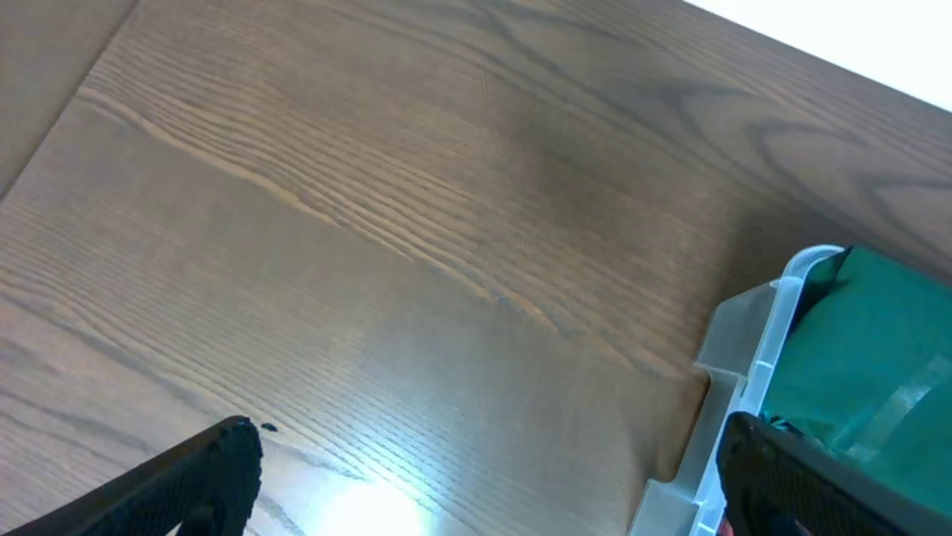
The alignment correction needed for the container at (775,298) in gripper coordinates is 0.185 meters right and 0.075 meters down.
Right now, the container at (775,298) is 0.276 meters from the gripper tips.
